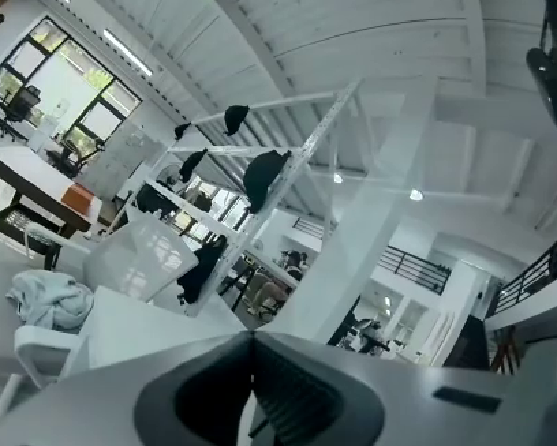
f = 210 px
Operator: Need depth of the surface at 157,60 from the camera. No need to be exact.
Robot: 2.5 m
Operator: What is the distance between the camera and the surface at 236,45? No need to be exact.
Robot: 2.0 m
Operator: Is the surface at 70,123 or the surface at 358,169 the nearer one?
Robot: the surface at 358,169
